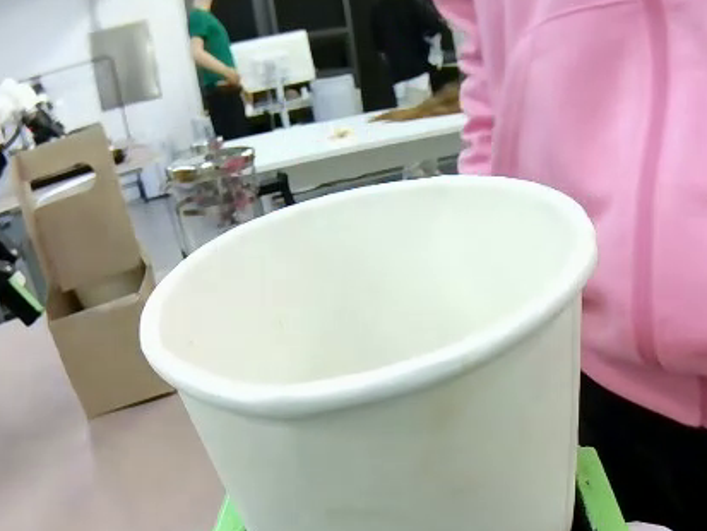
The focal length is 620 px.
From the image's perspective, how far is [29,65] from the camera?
17.530 ft

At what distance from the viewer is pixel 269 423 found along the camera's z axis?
76 mm

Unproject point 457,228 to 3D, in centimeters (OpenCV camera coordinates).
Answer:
(2.2, -0.8, 13.2)

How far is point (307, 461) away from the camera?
3.06 inches

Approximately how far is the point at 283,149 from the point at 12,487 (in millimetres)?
1347

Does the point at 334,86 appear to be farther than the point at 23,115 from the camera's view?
Yes

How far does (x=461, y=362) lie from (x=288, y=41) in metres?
5.216

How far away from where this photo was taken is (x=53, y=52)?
17.704 ft

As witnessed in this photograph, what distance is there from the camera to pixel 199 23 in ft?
13.123

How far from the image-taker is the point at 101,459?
426 mm

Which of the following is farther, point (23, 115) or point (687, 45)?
point (23, 115)

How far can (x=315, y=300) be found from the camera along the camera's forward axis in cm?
13.6

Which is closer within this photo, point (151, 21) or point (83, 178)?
point (83, 178)

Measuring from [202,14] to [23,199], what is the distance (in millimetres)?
3949

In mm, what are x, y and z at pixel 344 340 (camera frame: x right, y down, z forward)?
(-2, 17, 139)

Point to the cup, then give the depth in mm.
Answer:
(382, 410), 73 mm

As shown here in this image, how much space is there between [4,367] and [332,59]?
6031 millimetres

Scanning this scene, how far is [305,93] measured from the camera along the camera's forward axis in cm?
541.7
